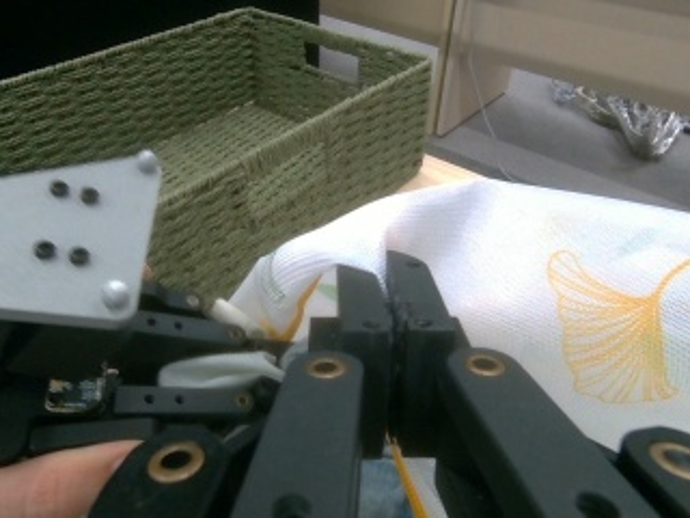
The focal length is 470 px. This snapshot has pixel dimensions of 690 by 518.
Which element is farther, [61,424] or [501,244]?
[501,244]

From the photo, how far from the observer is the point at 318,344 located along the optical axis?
0.280 ft

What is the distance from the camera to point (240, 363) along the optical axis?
182mm

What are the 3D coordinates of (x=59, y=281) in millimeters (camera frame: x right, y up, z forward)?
(-65, -5, 105)

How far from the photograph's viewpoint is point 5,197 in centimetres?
10.9

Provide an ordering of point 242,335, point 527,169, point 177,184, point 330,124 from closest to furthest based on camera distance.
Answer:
point 242,335 < point 330,124 < point 177,184 < point 527,169

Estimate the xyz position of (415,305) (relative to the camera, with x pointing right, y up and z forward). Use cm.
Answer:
(1.3, -0.9, 8.8)

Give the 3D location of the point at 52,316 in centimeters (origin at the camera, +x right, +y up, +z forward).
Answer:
(-6.5, -1.3, 10.1)

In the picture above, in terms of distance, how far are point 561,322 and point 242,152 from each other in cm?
44.6

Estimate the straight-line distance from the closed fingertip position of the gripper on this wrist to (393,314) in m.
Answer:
0.02

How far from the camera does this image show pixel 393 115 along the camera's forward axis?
0.42 meters

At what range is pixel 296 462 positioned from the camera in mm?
53

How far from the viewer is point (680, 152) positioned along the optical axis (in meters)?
1.75

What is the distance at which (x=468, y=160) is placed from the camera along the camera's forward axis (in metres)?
1.69

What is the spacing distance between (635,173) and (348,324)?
1.89 metres

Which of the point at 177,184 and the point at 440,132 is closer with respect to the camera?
the point at 177,184

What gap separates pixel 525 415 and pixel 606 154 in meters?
1.96

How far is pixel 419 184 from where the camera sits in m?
0.49

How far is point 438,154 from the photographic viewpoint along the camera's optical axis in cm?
172.0

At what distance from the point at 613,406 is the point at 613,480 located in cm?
13.1

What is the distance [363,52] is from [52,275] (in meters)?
0.43

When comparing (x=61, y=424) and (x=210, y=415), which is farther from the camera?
(x=210, y=415)

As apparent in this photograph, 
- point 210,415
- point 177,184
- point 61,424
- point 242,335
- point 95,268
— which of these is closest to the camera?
point 95,268

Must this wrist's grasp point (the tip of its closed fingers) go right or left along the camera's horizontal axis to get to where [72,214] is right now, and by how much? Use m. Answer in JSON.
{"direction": "left", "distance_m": 0.075}

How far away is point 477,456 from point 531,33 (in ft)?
5.24

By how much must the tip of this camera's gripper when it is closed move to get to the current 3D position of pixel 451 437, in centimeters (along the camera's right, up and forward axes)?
(1.0, -1.9, -3.8)

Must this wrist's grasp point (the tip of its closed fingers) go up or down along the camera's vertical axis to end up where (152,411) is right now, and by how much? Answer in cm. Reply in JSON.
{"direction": "down", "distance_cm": 4.1}
